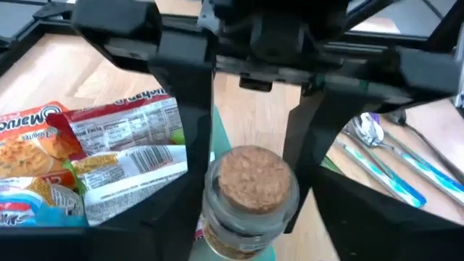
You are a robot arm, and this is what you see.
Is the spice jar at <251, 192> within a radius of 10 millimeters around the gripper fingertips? Nope
